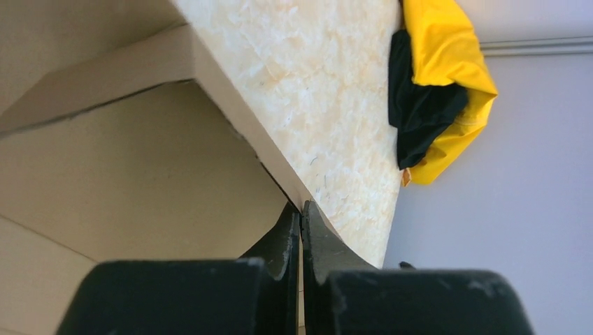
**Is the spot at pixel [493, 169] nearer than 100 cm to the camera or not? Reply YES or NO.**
YES

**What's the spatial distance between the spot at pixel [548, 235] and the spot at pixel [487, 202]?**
13.4 cm

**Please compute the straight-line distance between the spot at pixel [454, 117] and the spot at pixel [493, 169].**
18.3 cm

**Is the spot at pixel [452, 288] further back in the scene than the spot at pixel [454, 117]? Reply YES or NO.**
NO

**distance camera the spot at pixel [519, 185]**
70.3 cm

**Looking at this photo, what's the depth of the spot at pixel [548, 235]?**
66.4 cm

